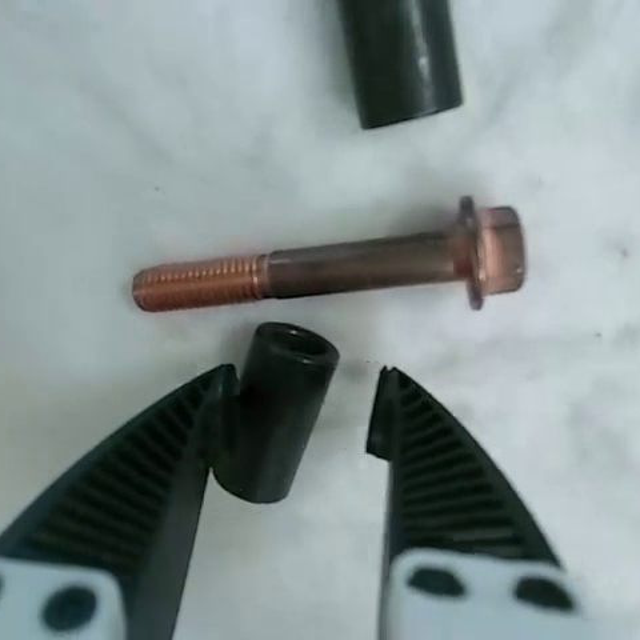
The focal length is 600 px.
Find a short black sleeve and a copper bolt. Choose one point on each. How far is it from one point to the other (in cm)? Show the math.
Short black sleeve: pixel (275, 427), depth ~ 12.4 cm
Copper bolt: pixel (328, 267), depth ~ 12.1 cm
Offset across the image ~ 3.4 cm
Depth offset = 12.4 - 12.1 = 0.3 cm
Total distance = sqrt(offset across the image**2 + depth offset**2) = sqrt(3.4**2 + 0.3**2) = 3.4 cm
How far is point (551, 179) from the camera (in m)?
0.117
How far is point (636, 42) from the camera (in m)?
0.110
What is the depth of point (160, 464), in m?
0.104
